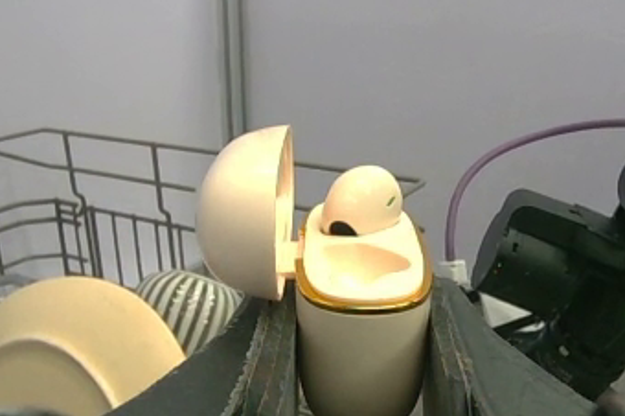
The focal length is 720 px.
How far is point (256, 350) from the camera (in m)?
0.100
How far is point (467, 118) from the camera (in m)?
0.874
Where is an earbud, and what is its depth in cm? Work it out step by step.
Location: (364, 199)
Edges: (326, 200), (401, 200)
Size in the image = 401 - 326 = 75 px
True size ≈ 1.4 cm
Depth = focal length · true size / size in the image = 720 · 1.4 / 75 = 13.4 cm
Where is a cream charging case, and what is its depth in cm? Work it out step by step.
Location: (364, 286)
Edges: (236, 141), (418, 394)
Size in the image = √((418 - 236)² + (394 - 141)²) = 312 px
True size ≈ 5.2 cm
Depth = focal length · true size / size in the image = 720 · 5.2 / 312 = 12.0 cm
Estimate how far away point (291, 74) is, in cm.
97.3
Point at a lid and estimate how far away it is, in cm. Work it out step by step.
Location: (245, 194)
Edges: (243, 136), (246, 294)
Size in the image = √((246 - 243)² + (294 - 136)²) = 158 px
True size ≈ 2.6 cm
Depth = focal length · true size / size in the image = 720 · 2.6 / 158 = 11.8 cm
